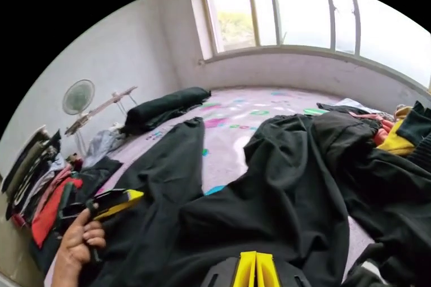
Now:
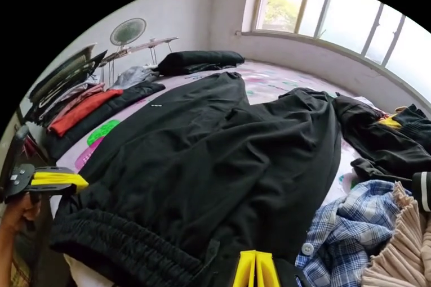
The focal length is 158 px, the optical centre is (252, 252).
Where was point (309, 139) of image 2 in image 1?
hidden
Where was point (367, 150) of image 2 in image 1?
[370, 211]
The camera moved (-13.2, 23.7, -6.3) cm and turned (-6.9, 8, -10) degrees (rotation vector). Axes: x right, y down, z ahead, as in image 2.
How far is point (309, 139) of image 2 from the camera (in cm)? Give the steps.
In image 1: hidden, so can't triangulate
Depth by eye ≈ 28.2 cm
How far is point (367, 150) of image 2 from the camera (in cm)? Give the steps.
In image 1: (370, 211)
Lens distortion: too large to triangulate
Depth by eye ≈ 35.5 cm
